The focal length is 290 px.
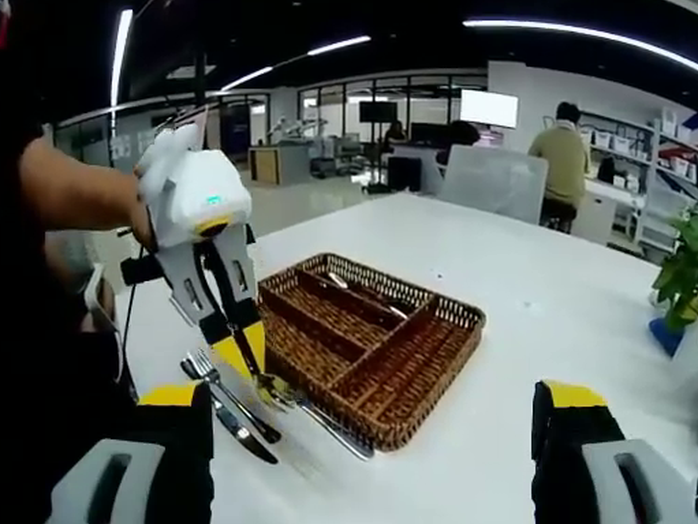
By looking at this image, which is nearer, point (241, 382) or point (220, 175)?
point (220, 175)

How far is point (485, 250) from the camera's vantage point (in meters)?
0.745

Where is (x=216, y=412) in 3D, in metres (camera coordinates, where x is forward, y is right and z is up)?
(0.300, -0.169, -0.188)

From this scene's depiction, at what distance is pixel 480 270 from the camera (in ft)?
2.100

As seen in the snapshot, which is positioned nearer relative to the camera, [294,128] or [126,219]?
[126,219]

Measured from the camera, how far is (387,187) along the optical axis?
4548 mm

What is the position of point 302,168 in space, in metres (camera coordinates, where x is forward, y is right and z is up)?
(5.129, -0.871, 1.734)

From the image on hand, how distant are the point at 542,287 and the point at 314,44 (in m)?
5.203

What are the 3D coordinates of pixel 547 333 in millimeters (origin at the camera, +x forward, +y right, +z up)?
(437, 368, -135)

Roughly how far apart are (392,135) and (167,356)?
4.888 m

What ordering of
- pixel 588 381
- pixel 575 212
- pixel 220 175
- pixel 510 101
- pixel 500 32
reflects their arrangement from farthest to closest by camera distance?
1. pixel 500 32
2. pixel 510 101
3. pixel 575 212
4. pixel 588 381
5. pixel 220 175

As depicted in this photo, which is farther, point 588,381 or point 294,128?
point 294,128

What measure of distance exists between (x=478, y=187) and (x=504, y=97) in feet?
7.095

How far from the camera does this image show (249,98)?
533.0 centimetres

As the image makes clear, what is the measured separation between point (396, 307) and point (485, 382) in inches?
7.92

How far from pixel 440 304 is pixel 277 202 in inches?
153.61

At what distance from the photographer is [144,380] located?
0.335 metres

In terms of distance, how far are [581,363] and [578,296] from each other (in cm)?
26.3

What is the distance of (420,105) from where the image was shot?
493.6 centimetres

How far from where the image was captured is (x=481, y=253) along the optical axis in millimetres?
731

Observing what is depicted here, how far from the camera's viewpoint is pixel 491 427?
277 millimetres

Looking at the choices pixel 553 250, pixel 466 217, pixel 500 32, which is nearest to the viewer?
pixel 553 250

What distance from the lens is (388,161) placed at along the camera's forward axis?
4441 millimetres
